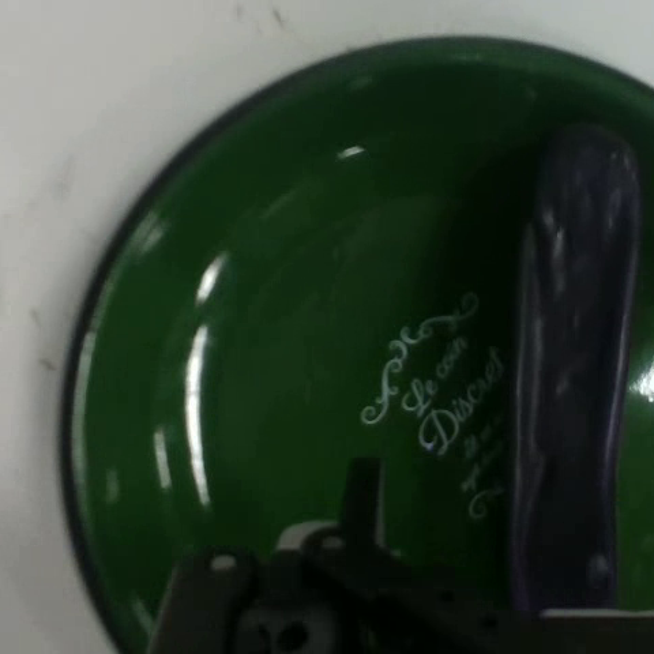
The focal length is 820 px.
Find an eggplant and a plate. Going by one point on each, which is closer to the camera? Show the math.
Eggplant: at (575, 369), depth ≈ 22.8 cm
Plate: at (270, 354), depth ≈ 25.5 cm
Compare the depths: 22.8 < 25.5
Closer to the camera: eggplant
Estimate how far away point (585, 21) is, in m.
0.29
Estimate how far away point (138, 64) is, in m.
0.27
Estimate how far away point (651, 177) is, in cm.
26.2
